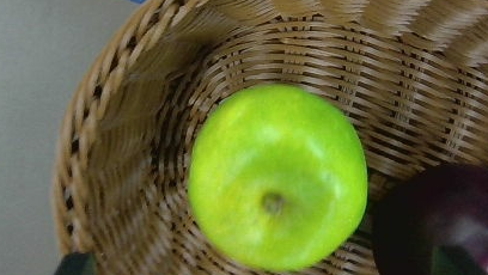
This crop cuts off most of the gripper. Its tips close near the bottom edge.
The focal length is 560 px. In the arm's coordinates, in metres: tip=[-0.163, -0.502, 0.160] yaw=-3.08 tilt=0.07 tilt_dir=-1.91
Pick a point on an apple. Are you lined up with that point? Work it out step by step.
Apple: at (279, 172)
Going straight down, the gripper lands at: (244, 194)
Gap right in the image ~ 0.015 m
Gap up in the image ~ 0.009 m
Image right, in the arm's axes = (cos(yaw), sin(yaw)) = (cos(-3.08), sin(-3.08)) = (-0.998, -0.062)
Image up, in the arm's axes = (-sin(yaw), cos(yaw)) = (0.062, -0.998)
Move = gap right * image right + gap up * image up = 0.015 * (-0.998, -0.062) + 0.009 * (0.062, -0.998) = (-0.014, -0.010) m
Goal = tip + move = (-0.163, -0.502) + (-0.014, -0.010) = (-0.177, -0.512) m
Distance to move = sqrt((-0.014)**2 + (-0.010)**2) = 0.017 m
Lined up (within 0.02 m)? 0.017 < 0.02, so yes
